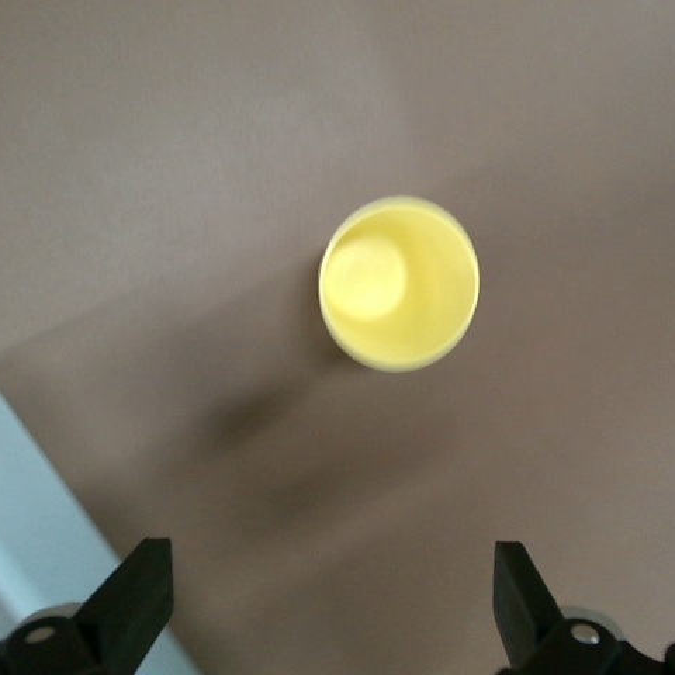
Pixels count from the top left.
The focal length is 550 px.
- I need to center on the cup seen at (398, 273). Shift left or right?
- Right
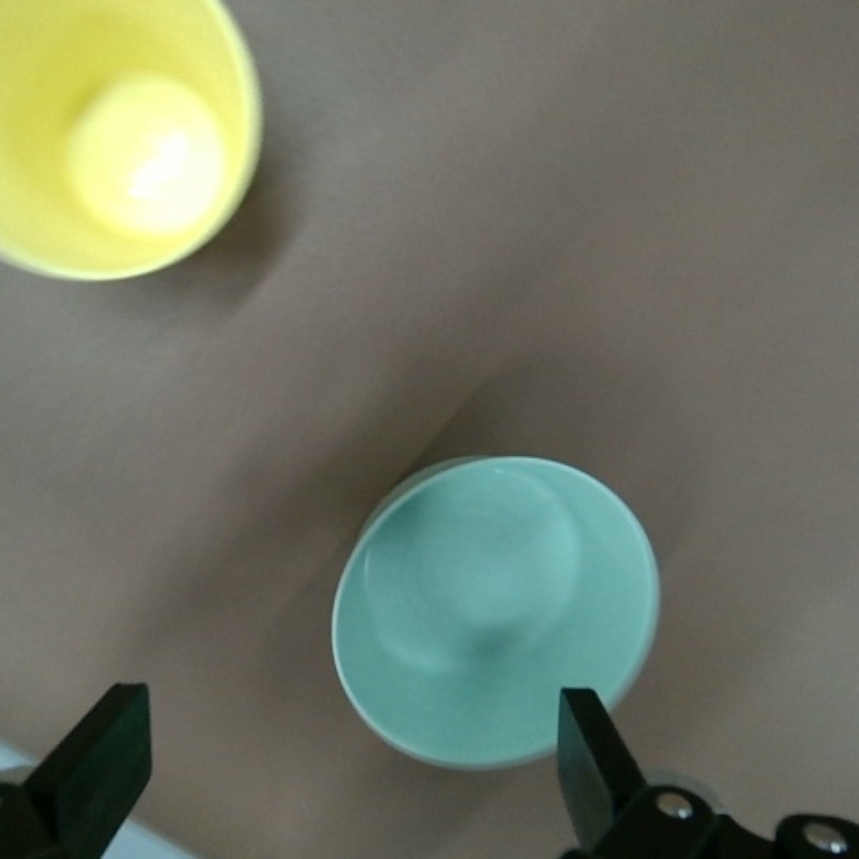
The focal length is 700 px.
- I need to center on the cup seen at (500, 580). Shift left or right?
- Right
